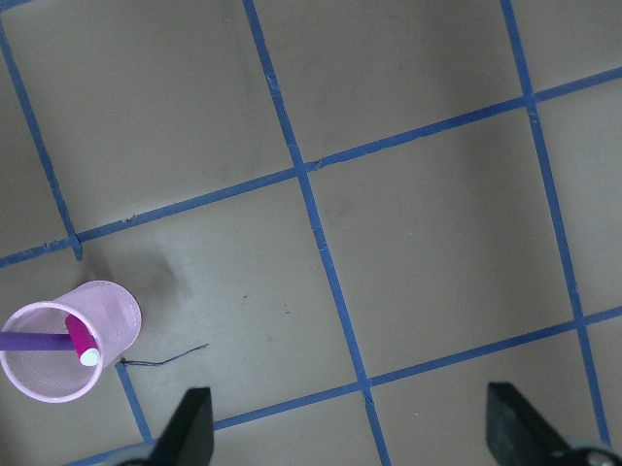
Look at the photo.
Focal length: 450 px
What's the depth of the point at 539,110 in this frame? Somewhere near 45.0 centimeters.
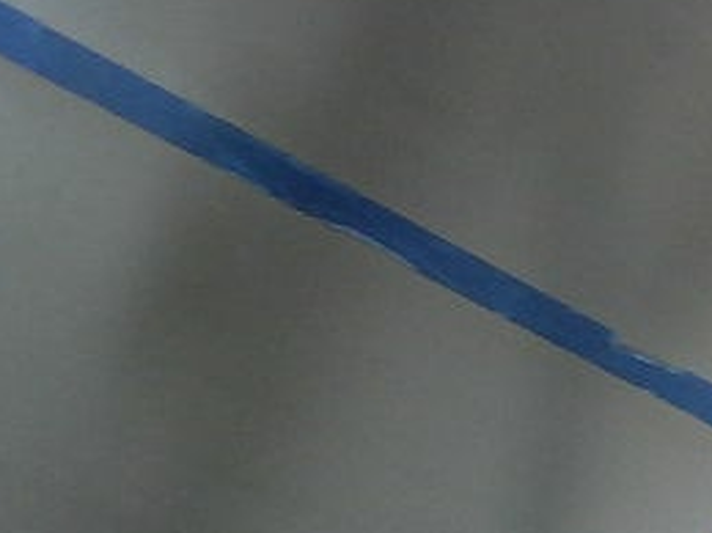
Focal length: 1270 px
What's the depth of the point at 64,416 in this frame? Somewhere near 29.5 centimeters.
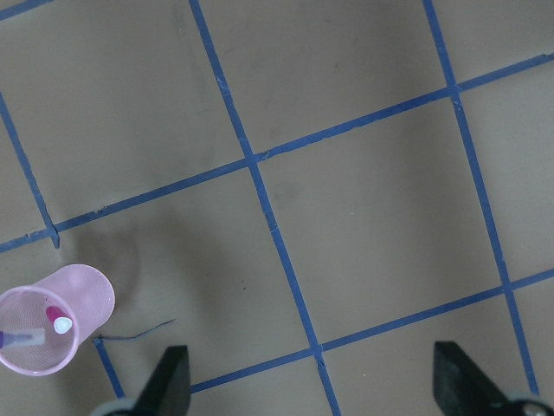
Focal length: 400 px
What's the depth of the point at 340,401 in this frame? Somewhere near 49.6 centimeters.
